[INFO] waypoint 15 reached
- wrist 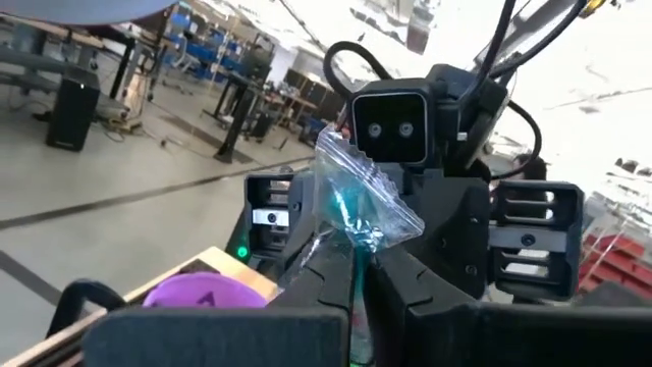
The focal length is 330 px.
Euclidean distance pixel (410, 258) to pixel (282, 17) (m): 5.58
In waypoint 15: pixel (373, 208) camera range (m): 0.10
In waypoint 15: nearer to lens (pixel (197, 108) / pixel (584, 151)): pixel (584, 151)
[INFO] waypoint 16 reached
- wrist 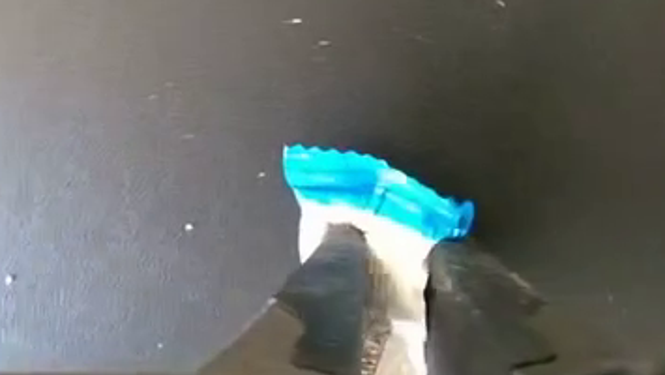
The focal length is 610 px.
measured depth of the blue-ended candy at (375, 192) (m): 0.10
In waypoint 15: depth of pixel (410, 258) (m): 0.08
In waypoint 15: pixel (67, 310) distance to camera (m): 0.49
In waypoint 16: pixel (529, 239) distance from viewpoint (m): 0.09
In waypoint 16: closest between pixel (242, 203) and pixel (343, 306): pixel (343, 306)
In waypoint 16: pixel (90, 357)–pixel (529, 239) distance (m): 0.08
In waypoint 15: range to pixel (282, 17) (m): 4.98
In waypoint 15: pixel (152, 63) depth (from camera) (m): 4.61
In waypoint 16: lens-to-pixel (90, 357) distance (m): 0.12
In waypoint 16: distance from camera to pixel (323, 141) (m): 0.09
